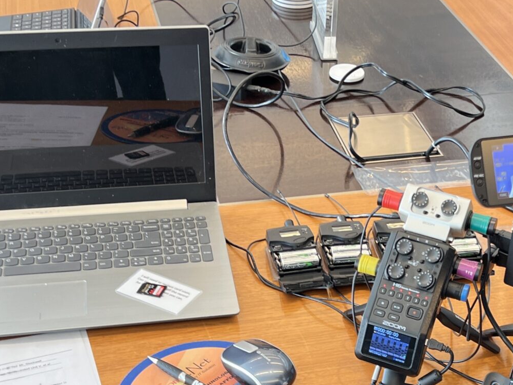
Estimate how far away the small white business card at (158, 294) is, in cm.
121.4
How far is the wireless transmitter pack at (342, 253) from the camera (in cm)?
126.8
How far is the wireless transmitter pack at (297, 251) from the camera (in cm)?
125.4
